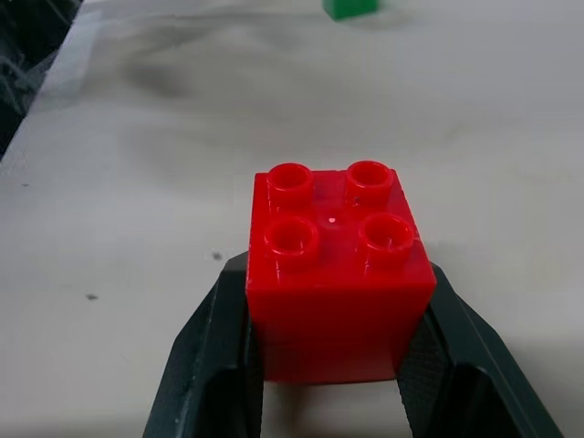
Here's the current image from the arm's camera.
Distance of the point at 462,129 from the lens?
=> The camera's distance to the point at 462,129 comes out to 14.9 centimeters.
Distance of the point at 174,386 from the lens?
=> The camera's distance to the point at 174,386 comes out to 5.7 centimeters.
Distance of the point at 75,37 from the lens?
=> The camera's distance to the point at 75,37 comes out to 28.1 centimeters.
Distance of the point at 378,396 from the lens?
=> The camera's distance to the point at 378,396 comes out to 8.0 centimeters.
Distance of the point at 397,361 from the lens?
=> The camera's distance to the point at 397,361 comes out to 7.4 centimeters.
